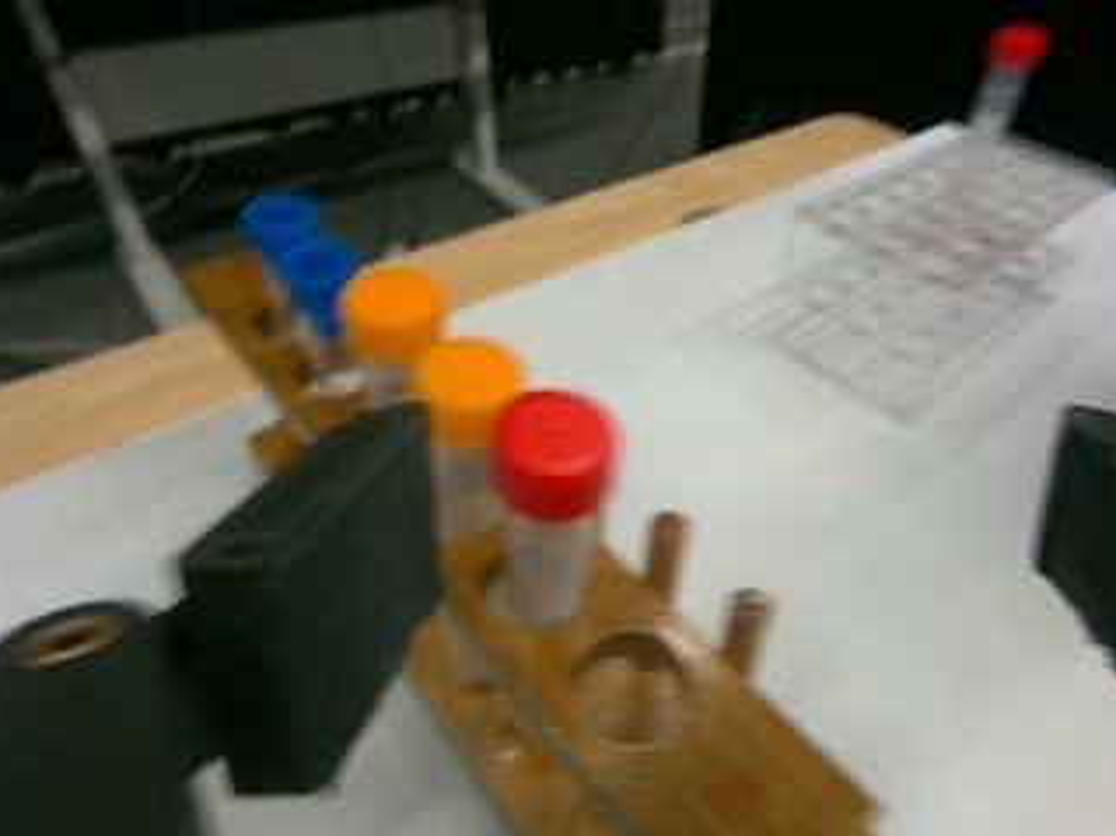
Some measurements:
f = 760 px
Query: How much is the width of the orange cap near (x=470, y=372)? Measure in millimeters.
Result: 19 millimeters
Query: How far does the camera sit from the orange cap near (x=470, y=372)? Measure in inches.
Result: 5.7 inches
